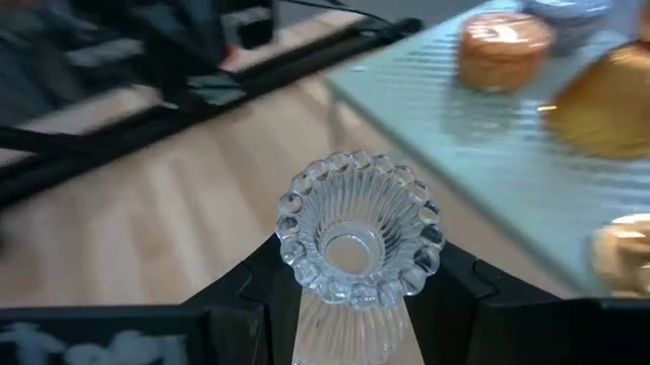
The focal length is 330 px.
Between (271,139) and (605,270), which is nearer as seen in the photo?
(605,270)

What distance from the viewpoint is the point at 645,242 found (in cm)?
15.6

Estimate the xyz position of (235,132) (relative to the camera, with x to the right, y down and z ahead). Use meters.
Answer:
(-0.129, -0.075, 0.492)

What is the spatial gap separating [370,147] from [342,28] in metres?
0.314

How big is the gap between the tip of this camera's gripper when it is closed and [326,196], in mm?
25

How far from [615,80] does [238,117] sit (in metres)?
0.445

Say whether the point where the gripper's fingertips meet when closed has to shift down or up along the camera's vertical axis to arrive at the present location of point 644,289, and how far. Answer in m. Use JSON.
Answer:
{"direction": "down", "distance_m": 0.029}

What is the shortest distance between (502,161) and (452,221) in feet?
0.524

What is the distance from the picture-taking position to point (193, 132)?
505mm

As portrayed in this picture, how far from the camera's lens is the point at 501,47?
0.740 feet

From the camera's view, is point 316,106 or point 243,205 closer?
point 243,205

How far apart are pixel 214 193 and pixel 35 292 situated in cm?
21.3

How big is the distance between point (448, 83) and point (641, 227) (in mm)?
155

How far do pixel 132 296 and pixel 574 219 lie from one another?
381 millimetres

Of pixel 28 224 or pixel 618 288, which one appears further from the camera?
pixel 28 224

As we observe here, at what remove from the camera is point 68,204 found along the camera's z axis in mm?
435

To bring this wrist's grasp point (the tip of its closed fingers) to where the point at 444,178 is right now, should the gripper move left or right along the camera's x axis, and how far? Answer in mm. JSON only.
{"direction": "right", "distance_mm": 66}

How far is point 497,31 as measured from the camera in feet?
0.770

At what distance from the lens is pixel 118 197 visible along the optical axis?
43.3 centimetres

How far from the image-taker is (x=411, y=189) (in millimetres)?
86

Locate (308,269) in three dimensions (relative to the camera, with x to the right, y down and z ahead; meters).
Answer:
(-0.003, 0.021, 0.080)

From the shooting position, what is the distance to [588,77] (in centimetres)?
20.5

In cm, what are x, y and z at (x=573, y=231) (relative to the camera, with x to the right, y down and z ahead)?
(13.1, 2.6, 17.2)

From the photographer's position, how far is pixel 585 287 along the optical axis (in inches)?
6.05

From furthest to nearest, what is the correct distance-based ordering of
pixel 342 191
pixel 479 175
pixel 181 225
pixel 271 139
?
pixel 271 139 → pixel 181 225 → pixel 479 175 → pixel 342 191

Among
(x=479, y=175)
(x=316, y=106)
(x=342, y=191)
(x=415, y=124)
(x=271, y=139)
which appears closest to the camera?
(x=342, y=191)

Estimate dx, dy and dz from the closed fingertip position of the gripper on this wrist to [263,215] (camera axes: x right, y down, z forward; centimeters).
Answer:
(-7.9, 2.0, 27.8)
